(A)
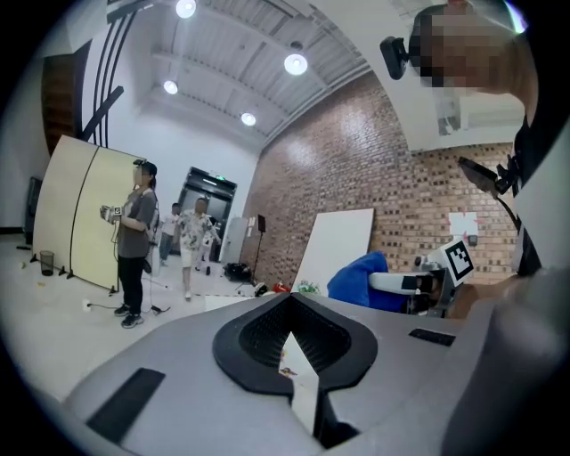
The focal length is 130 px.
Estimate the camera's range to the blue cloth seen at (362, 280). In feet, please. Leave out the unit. 0.6
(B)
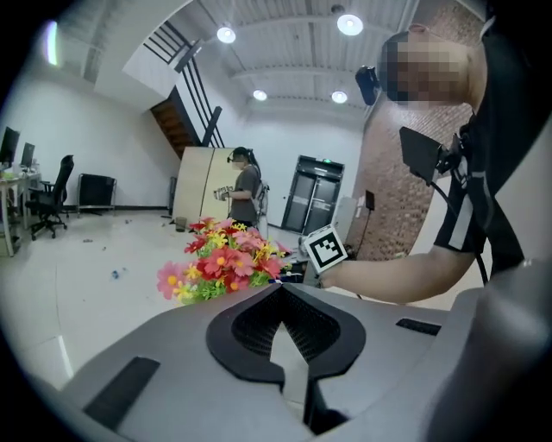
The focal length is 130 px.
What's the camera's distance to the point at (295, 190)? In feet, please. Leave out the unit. 17.7
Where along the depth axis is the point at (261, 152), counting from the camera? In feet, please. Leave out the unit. 17.9
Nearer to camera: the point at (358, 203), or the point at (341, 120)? point at (358, 203)
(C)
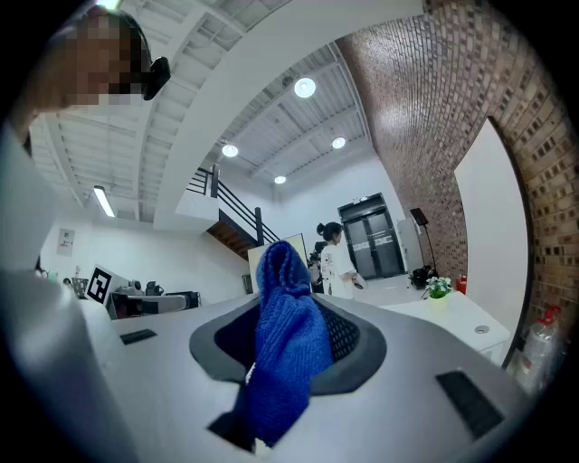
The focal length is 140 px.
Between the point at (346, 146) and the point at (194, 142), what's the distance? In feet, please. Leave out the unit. 22.1
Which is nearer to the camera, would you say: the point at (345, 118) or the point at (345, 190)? point at (345, 118)
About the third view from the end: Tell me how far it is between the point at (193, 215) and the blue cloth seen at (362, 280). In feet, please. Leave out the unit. 8.5
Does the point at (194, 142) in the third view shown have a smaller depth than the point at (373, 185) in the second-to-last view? yes
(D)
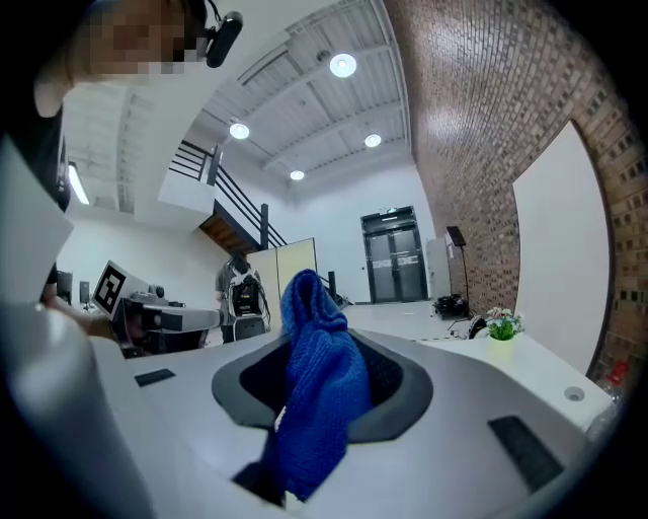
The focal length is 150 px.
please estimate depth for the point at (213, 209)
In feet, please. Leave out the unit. 8.6
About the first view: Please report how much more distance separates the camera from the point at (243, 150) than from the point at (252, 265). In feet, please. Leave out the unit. 6.0
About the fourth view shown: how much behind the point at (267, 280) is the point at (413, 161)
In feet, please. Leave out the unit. 5.8
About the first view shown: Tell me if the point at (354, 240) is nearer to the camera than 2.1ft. no
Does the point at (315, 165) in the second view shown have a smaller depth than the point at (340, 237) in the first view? no
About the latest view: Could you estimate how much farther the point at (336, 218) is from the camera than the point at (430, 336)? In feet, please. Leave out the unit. 13.1
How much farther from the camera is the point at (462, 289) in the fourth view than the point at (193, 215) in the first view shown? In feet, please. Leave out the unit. 1.9
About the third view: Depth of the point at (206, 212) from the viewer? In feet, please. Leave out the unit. 10.0
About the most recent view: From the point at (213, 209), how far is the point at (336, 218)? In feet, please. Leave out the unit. 14.6
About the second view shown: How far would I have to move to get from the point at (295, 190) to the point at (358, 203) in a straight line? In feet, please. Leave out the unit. 8.4
